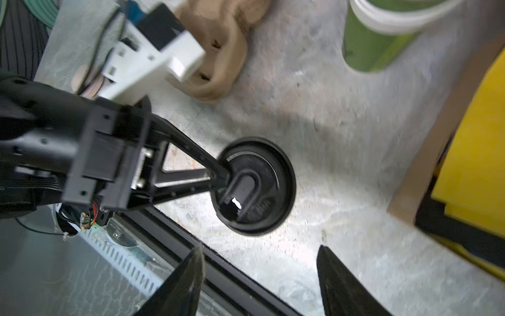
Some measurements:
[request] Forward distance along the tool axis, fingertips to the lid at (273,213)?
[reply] 2.2 inches
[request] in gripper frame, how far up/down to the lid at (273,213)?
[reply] 1.0 inches down
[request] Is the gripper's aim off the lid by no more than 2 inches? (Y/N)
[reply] Y
